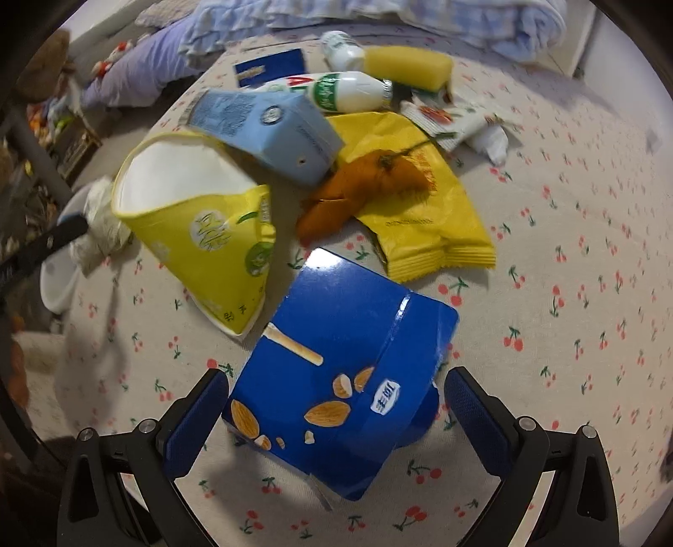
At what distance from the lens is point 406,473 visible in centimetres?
10.6

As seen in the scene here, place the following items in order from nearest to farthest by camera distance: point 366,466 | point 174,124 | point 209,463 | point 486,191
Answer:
point 366,466
point 209,463
point 486,191
point 174,124

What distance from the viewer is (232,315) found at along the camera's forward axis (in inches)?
4.82

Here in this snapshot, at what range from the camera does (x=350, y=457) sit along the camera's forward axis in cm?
9.0

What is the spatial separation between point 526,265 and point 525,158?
100 mm

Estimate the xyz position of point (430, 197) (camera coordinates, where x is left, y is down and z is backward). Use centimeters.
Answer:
(-5.0, -5.4, -12.8)

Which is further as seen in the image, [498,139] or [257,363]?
[498,139]

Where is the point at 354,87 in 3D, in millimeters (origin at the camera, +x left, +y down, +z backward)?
(-12, -151, -143)

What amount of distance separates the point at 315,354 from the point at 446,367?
6.6 cm

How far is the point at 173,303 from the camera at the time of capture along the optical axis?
0.476ft

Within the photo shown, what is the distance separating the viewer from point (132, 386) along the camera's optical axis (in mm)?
133

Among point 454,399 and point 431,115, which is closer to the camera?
point 454,399

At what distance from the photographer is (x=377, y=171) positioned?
0.126 meters

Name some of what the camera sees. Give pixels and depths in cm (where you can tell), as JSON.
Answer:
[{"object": "white drink bottle", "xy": [337, 91], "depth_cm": 14.5}, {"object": "light blue carton", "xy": [268, 130], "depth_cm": 10.1}, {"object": "squashed yellow paper cup", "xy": [202, 227], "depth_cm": 9.6}, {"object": "yellow snack wrapper", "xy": [424, 211], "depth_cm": 12.7}, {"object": "yellow sponge", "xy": [406, 67]}, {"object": "blue almond-stick box", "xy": [337, 379], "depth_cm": 10.0}]

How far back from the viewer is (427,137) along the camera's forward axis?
139 millimetres

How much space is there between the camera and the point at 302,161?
12.7 centimetres

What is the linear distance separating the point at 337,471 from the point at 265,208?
12.1 cm

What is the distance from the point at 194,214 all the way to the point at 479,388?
0.437 ft
